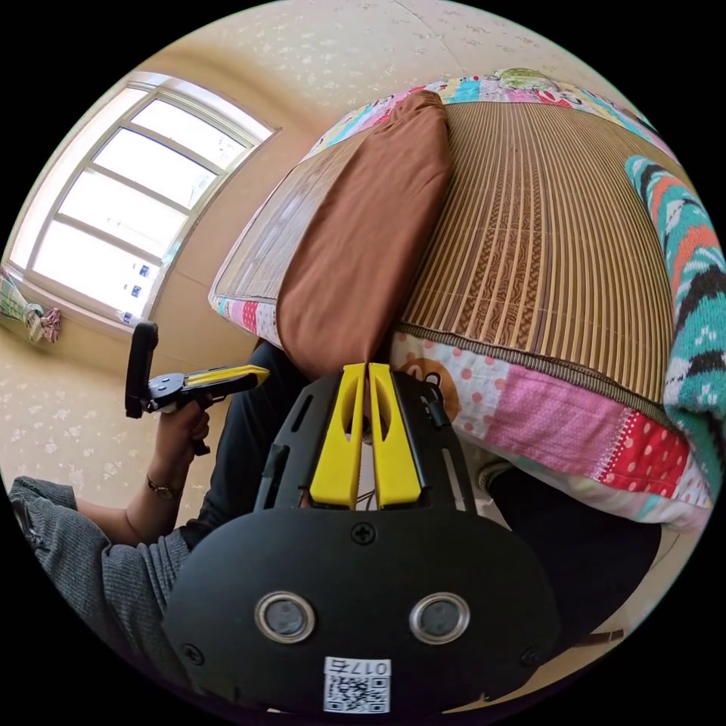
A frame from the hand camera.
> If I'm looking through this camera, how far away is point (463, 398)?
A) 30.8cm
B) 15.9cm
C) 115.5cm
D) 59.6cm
B
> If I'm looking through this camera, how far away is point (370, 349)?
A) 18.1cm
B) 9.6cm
A
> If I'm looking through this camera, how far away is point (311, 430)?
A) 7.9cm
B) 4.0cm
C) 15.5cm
A
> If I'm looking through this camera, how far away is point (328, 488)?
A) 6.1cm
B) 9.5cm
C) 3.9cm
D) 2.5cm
A
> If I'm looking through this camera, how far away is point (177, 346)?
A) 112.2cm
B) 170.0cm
A
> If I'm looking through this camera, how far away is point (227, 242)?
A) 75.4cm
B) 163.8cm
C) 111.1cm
C
